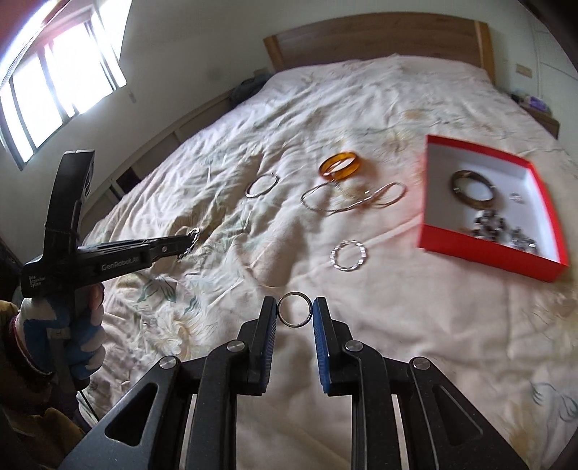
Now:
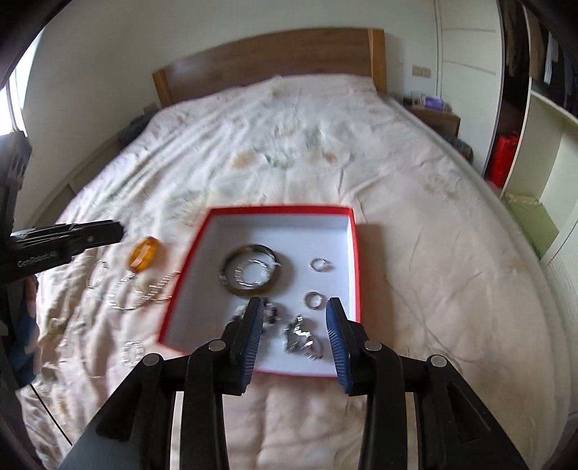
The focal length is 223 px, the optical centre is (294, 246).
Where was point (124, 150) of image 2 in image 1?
[244, 103]
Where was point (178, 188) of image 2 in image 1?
[355, 124]
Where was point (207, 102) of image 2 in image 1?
[332, 69]
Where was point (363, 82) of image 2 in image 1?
[480, 73]
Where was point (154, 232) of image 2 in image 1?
[349, 150]
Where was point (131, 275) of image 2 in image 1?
[326, 182]
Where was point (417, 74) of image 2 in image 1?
[520, 73]
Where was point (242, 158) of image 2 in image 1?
[412, 113]
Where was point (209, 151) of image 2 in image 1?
[369, 103]
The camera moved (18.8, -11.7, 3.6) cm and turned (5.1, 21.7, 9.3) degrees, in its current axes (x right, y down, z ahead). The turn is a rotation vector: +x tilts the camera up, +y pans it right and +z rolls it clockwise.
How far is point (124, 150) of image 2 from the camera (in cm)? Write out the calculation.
In image 1: (244, 103)
Lens distortion: too large to triangulate
Depth by eye ≈ 103.5 cm
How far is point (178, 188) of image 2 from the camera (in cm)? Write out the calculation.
In image 1: (355, 124)
Lens distortion: too large to triangulate
Depth by eye ≈ 46.0 cm
